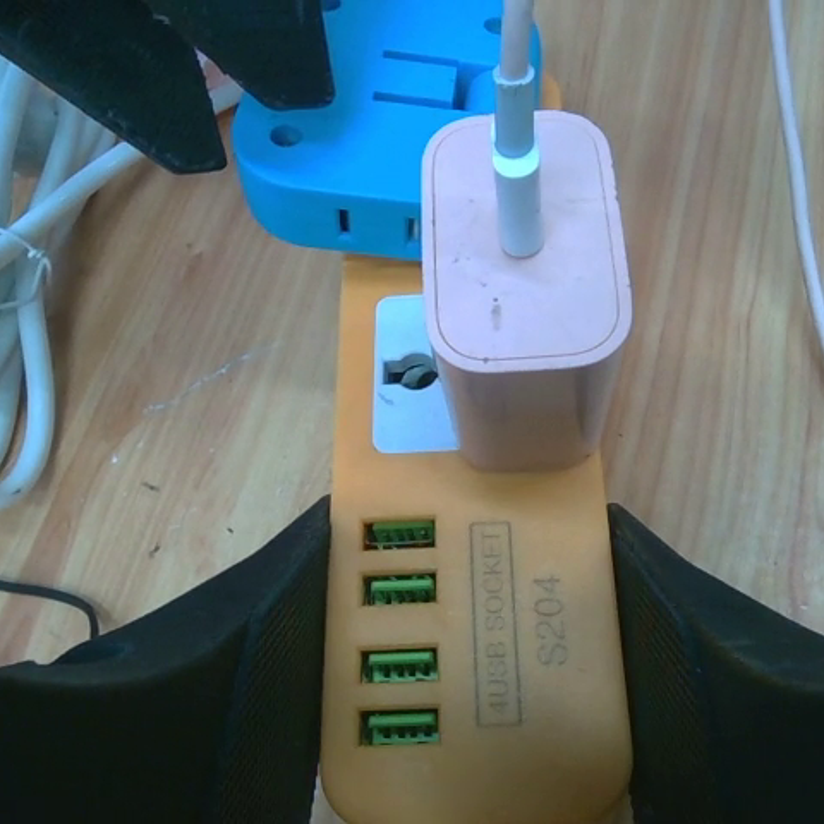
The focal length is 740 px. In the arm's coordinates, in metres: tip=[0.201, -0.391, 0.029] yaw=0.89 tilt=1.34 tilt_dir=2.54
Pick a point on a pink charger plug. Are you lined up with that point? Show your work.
Pink charger plug: at (527, 316)
Where the gripper would land, going straight down: (479, 511)
Offset right in the image ≈ 0.027 m
Offset up in the image ≈ 0.005 m
Image right, in the arm's axes = (cos(yaw), sin(yaw)) = (cos(0.89), sin(0.89)) = (0.629, 0.777)
Image up, in the arm's axes = (-sin(yaw), cos(yaw)) = (-0.777, 0.629)
Move = offset right × image right + offset up × image up = 0.027 × (0.629, 0.777) + 0.005 × (-0.777, 0.629) = (0.013, 0.024) m
New position = tip + move = (0.201, -0.391) + (0.013, 0.024) = (0.214, -0.367) m
Distance to move = √(0.013² + 0.024²) = 0.027 m
Lined up (within 0.02 m)? 0.027 ≥ 0.02, so no
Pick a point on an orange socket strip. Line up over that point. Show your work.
Orange socket strip: at (478, 733)
Where the gripper would land, going straight down: (479, 511)
Offset right in the image ≈ 0.007 m
Offset up in the image ≈ -0.042 m
Image right, in the arm's axes = (cos(yaw), sin(yaw)) = (cos(0.89), sin(0.89)) = (0.629, 0.777)
Image up, in the arm's axes = (-sin(yaw), cos(yaw)) = (-0.777, 0.629)
Move = offset right × image right + offset up × image up = 0.007 × (0.629, 0.777) + (-0.042) × (-0.777, 0.629) = (0.037, -0.021) m
New position = tip + move = (0.201, -0.391) + (0.037, -0.021) = (0.238, -0.412) m
Distance to move = √(0.037² + (-0.021)²) = 0.043 m
Lined up already (within 0.02 m)? 0.043 ≥ 0.02, so no
